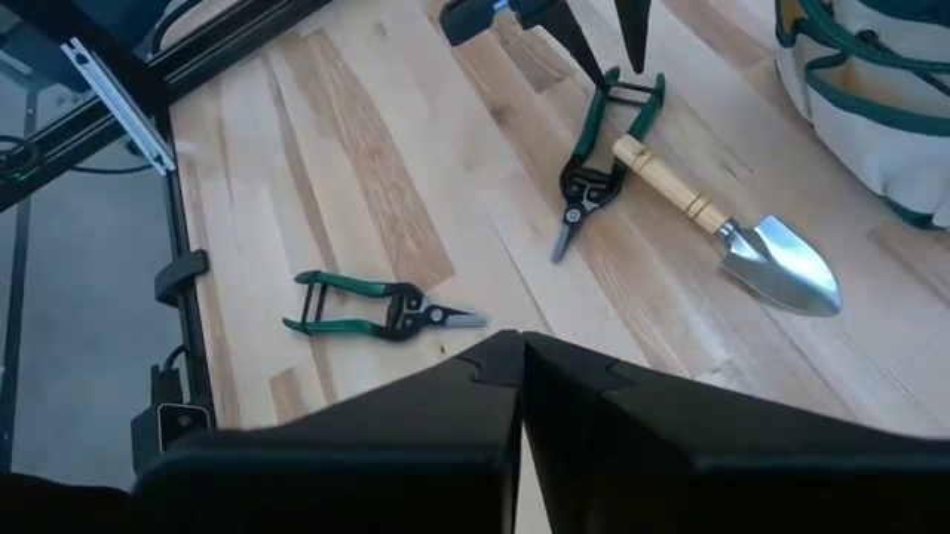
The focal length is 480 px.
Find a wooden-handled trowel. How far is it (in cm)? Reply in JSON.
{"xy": [769, 258], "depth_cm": 30.5}
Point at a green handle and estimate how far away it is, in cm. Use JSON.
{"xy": [374, 289], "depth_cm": 38.1}
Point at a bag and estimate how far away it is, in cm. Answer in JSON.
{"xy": [866, 46], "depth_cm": 23.0}
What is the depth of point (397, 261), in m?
0.40
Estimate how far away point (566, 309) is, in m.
0.34
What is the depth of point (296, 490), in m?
0.04
